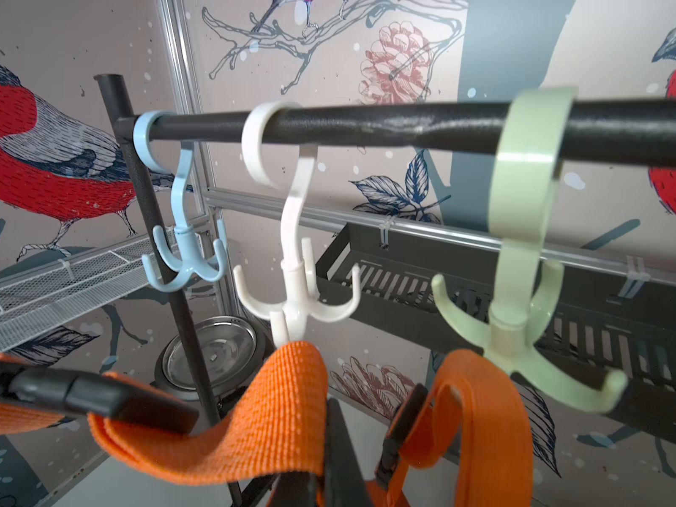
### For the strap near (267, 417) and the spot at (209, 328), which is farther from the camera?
The spot at (209, 328).

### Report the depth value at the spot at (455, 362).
Depth: 14.0 centimeters.

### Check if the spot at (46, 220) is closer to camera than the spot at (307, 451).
No

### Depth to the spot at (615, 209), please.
35.6 centimeters, roughly.

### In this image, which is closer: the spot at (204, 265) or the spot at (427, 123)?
Going with the spot at (427, 123).

